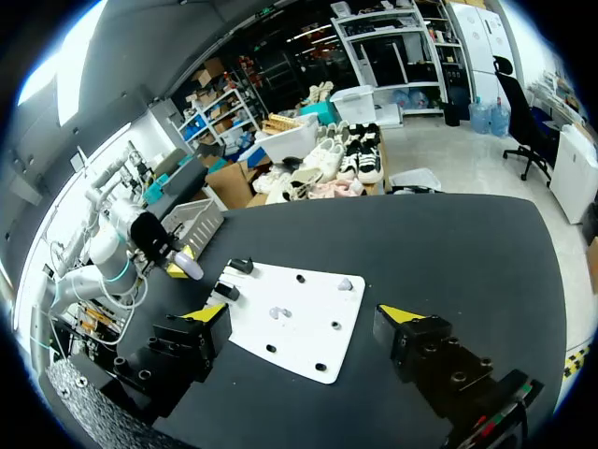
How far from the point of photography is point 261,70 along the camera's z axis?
2.686 meters

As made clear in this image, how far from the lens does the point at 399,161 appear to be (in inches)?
66.95

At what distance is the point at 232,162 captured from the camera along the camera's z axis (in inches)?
122.98

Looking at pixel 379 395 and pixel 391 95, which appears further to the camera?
pixel 391 95

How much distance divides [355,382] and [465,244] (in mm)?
256

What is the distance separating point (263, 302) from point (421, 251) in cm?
26.9

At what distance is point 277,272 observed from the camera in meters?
0.348

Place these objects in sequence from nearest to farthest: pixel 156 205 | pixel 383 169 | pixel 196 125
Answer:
pixel 383 169 < pixel 156 205 < pixel 196 125

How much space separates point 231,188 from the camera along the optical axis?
1.633 m

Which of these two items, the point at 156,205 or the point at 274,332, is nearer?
the point at 274,332

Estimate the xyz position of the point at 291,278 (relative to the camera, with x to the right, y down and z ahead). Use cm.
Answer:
(-1.9, 7.3, 32.6)

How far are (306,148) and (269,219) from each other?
869mm

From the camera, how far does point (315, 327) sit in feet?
0.825

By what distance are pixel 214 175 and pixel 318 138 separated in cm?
102.0

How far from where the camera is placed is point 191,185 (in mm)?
1319

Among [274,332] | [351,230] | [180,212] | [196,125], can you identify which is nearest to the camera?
[274,332]

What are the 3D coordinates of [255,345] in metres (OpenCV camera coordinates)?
(-0.074, 0.172, 0.265)

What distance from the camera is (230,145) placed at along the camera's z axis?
3.389 meters

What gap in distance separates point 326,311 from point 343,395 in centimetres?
12.2

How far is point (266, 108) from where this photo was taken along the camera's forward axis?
120.93 inches

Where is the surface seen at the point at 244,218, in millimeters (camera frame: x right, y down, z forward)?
(-167, -47, 541)

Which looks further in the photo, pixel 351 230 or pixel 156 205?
pixel 156 205

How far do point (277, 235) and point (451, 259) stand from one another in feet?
1.126
